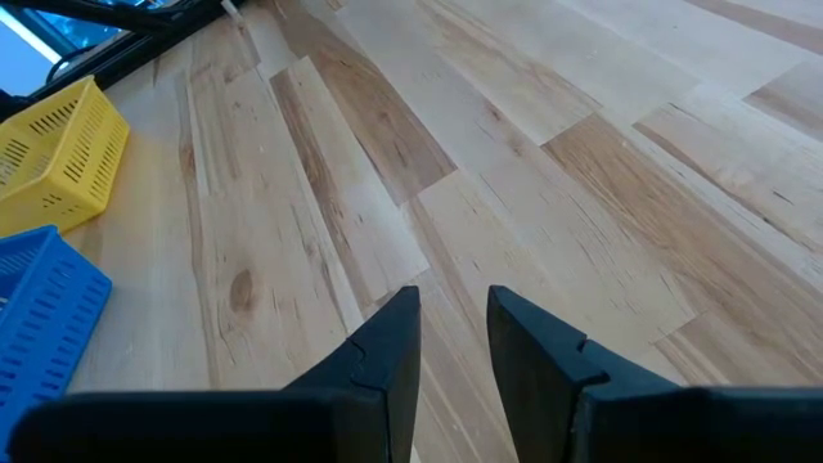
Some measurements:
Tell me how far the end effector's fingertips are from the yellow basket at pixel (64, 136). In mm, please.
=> 405mm in a straight line.
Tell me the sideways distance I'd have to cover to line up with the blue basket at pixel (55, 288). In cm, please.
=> Roughly 24.2cm to the left for the blue basket at pixel (55, 288).
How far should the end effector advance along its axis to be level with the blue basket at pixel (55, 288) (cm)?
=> About 13.8cm, forward only.
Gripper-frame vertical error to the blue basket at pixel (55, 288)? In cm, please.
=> The up/down offset of the blue basket at pixel (55, 288) from the tool axis, in the tool frame, is 7.1cm down.
